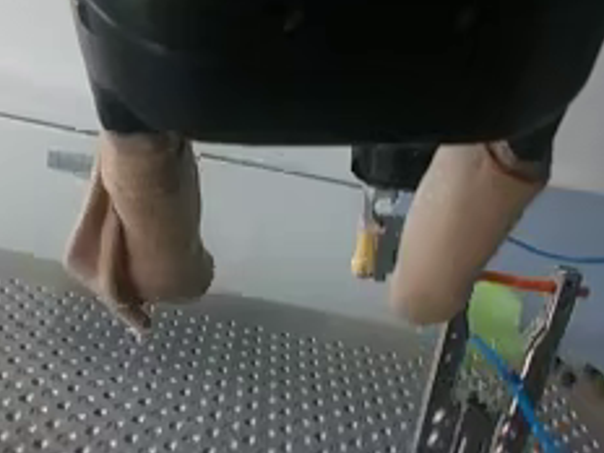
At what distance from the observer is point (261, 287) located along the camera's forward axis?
1.03 m

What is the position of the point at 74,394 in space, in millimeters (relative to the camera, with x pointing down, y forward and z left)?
(92, 427, 124)

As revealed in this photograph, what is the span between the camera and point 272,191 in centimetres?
101.9

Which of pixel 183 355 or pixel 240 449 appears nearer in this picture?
pixel 240 449

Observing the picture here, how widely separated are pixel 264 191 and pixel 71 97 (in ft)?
1.11

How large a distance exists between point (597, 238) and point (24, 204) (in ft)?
2.45

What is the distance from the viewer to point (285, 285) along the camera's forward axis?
102.9 centimetres

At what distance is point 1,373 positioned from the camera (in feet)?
1.42

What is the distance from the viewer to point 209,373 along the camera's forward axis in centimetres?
48.9

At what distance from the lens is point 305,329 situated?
0.59m

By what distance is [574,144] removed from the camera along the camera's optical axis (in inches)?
49.84

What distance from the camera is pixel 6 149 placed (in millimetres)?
1029

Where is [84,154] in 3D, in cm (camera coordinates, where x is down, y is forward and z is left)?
(-9.6, 104.3, 29.1)

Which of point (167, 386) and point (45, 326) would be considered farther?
point (45, 326)

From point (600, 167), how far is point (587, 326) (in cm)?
62.4

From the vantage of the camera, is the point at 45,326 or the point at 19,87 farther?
the point at 19,87

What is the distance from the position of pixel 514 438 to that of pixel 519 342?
45.3 cm

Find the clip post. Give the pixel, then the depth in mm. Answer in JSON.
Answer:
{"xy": [446, 389], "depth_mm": 221}
